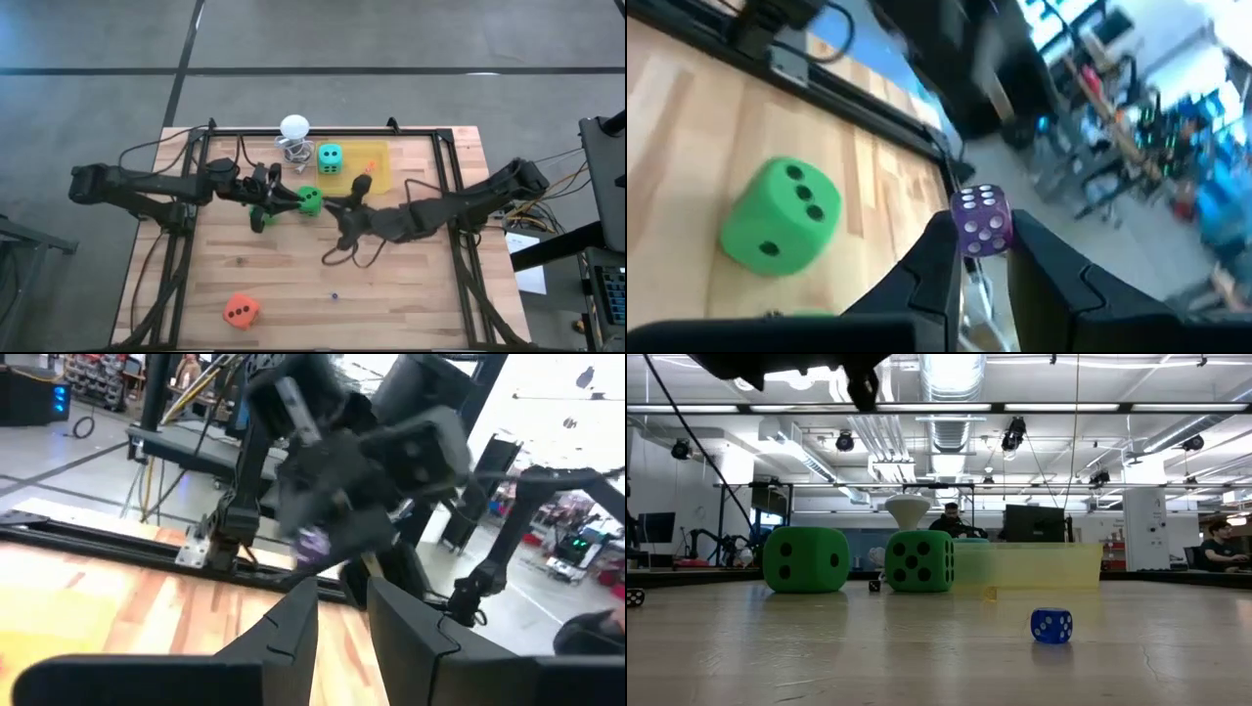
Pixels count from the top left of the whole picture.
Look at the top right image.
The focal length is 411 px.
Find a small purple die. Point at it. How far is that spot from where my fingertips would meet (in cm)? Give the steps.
Where the fingertips would meet: at (992, 237), depth ~ 10.9 cm
Small purple die: at (983, 221), depth ~ 9.8 cm
Forward = object depth - fingertip depth = 9.8 - 10.9 = -1.1 cm
Right of the fingertips ~ -0.3 cm
Down from the fingertips ~ -0.6 cm
Distance = sqrt(forward**2 + right**2 + down**2) = sqrt((-1.1)**2 + (-0.3)**2 + (-0.6)**2) = 1.3 cm
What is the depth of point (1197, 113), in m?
3.977
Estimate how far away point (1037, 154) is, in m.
4.029
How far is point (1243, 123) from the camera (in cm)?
388.9
